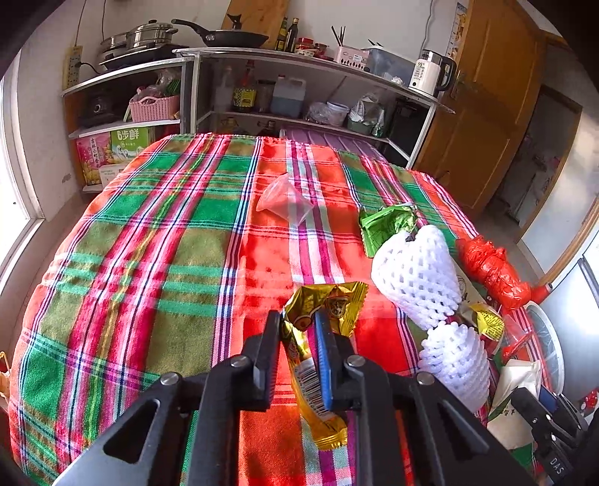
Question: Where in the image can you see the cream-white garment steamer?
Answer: cream-white garment steamer not found

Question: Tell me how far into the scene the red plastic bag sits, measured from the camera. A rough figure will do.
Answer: around 19 centimetres

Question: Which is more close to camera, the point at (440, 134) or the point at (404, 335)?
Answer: the point at (404, 335)

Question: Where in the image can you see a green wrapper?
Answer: (386, 224)

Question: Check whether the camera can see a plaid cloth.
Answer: yes

